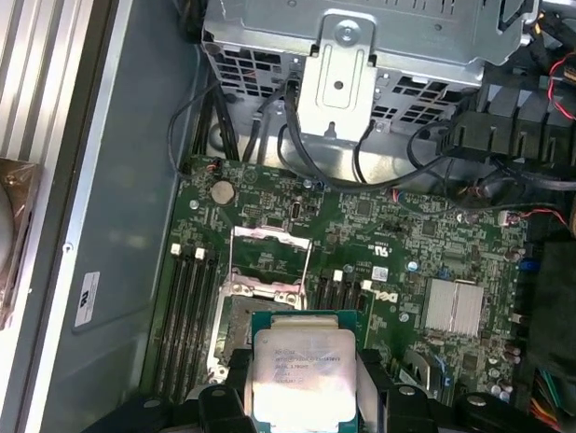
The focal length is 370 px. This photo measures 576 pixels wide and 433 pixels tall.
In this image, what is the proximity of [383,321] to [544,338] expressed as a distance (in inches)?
4.61

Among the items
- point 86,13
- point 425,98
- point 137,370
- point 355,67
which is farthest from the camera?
point 86,13

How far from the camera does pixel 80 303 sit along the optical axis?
0.203 metres

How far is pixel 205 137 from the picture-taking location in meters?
0.342

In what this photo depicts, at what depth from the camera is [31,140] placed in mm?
354

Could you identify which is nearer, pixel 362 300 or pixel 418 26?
pixel 418 26

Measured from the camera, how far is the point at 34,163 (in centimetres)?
34.2

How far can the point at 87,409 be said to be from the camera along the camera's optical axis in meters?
0.234

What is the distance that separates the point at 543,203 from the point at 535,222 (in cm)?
3.0

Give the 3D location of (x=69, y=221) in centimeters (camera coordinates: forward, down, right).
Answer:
(17.3, 0.2, -10.3)

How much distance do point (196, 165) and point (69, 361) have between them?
0.182 meters

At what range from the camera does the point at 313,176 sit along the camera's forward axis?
32.6 centimetres

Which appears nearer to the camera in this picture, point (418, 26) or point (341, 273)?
point (418, 26)

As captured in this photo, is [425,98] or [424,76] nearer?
[424,76]

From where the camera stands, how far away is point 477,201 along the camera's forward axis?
0.317 meters

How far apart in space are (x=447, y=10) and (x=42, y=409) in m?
0.328

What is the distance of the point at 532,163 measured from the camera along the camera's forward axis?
256 millimetres

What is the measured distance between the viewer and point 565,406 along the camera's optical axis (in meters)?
0.270

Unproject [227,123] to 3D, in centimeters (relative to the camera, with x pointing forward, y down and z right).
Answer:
(33.8, -8.4, -5.5)

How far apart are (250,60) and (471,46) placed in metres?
0.152

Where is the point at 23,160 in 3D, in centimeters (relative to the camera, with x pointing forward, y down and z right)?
(35.1, -5.3, -25.5)

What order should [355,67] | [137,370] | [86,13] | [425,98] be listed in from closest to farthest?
[355,67] < [425,98] < [137,370] < [86,13]

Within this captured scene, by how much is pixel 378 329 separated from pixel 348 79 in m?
0.202
